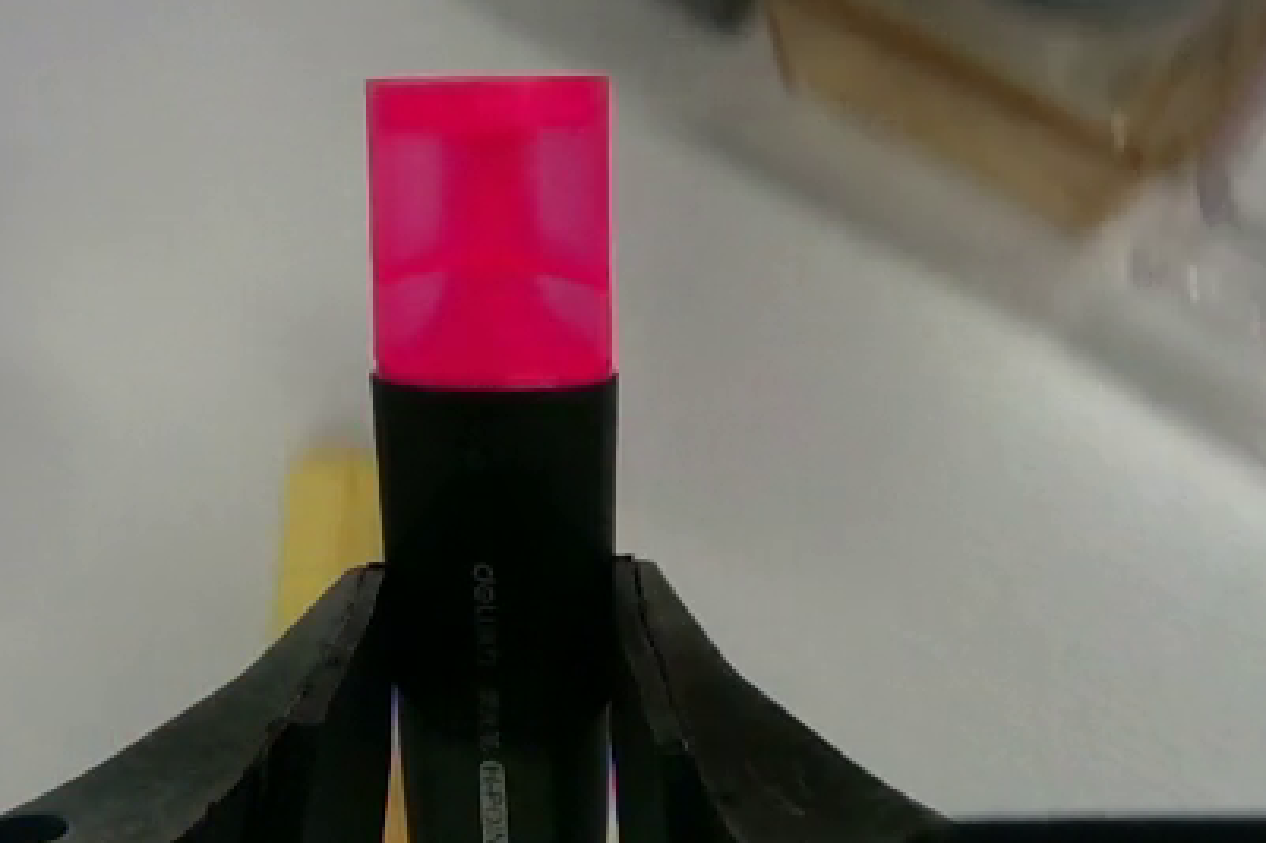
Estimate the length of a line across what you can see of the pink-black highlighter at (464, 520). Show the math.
Physical span: about 2.4 cm
Opposite edges: (384, 522), (611, 518)
Span in the image = sqrt((611 - 384)^2 + (522 - 518)^2) = 227 px
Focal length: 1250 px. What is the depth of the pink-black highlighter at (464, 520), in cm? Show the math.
Distance from the camera = focal length * physical span / span in the image = 1250 * 2.4 / 227 = 13.2 cm
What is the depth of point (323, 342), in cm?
28.0
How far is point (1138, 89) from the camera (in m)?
0.189
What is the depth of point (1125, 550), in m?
0.239
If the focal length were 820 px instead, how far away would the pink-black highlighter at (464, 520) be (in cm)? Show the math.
Distance from the camera = focal length * physical span / span in the image = 820 * 2.4 / 227 = 8.7 cm
